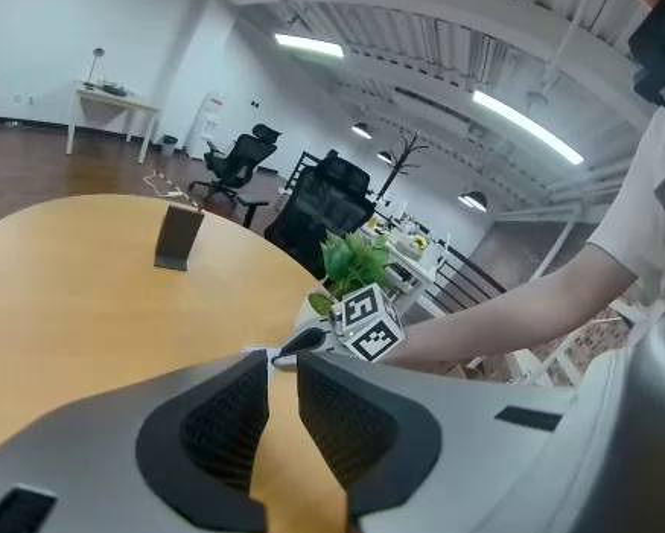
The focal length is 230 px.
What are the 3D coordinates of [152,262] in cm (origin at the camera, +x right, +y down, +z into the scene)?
(-42.3, 0.3, 44.4)

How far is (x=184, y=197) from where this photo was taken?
2.125m

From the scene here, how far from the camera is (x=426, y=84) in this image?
2.916m

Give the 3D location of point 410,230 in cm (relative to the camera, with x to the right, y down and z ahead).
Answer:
(103.7, -45.4, 303.8)

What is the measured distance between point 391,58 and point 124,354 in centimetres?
446.8

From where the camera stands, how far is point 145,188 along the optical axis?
1.797 m

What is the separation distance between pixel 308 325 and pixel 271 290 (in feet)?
0.987

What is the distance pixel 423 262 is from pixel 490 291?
3.704 metres

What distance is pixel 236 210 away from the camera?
8.591ft

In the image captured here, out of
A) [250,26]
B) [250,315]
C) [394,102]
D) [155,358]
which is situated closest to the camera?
[155,358]

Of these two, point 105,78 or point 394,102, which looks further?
point 394,102

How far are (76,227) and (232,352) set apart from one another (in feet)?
1.613

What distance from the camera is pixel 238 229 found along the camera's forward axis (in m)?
0.817

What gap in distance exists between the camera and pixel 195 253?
0.565 metres

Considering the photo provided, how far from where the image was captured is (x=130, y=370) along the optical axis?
268 millimetres

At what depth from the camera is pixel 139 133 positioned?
2352 mm

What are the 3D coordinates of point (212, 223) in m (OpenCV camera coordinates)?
(-0.431, -0.151, 0.741)

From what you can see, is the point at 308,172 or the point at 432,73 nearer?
the point at 308,172

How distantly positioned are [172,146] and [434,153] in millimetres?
5469

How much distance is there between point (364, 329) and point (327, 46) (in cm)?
334.7

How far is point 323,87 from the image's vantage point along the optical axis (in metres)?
4.745

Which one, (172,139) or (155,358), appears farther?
(172,139)

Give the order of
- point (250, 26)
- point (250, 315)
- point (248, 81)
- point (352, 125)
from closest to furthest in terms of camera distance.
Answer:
point (250, 315)
point (250, 26)
point (248, 81)
point (352, 125)
